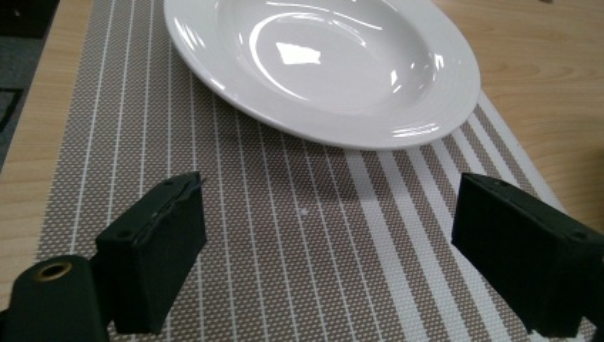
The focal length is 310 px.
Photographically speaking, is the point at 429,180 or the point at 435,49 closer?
the point at 429,180

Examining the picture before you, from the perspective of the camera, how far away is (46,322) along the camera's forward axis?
0.157 feet

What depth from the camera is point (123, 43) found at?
0.20 m

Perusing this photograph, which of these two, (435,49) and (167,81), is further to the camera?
(435,49)

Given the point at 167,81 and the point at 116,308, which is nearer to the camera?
the point at 116,308

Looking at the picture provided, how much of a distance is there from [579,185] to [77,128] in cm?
33.2

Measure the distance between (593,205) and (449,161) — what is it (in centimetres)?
11.3

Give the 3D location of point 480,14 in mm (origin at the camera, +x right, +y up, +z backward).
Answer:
(204, 179, -351)

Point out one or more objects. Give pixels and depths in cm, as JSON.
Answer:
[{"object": "striped grey placemat", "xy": [285, 235], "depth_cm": 15.5}]

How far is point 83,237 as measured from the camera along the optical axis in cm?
13.3

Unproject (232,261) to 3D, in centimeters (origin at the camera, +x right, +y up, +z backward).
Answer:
(-3.2, -4.2, -14.2)

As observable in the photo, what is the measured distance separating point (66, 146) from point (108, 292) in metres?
0.13

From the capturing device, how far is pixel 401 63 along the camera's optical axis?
23.3 centimetres

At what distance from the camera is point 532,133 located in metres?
0.25

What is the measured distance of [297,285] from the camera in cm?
14.3

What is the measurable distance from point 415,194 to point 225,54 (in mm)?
137

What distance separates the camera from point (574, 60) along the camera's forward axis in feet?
1.12

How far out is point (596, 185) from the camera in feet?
0.77
